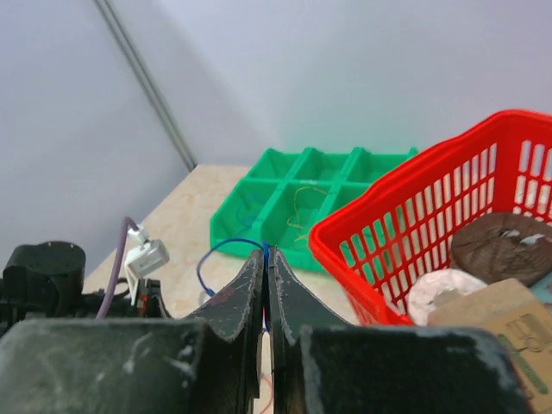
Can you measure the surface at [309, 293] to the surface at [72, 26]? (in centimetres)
97.5 cm.
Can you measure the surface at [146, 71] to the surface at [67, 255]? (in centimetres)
73.7 cm.
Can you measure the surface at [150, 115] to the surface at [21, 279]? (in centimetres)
75.8 cm.
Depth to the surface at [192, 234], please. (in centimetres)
83.2 cm.
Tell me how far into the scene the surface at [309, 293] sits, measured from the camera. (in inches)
3.7 in.
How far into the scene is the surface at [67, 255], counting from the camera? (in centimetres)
37.3 cm.
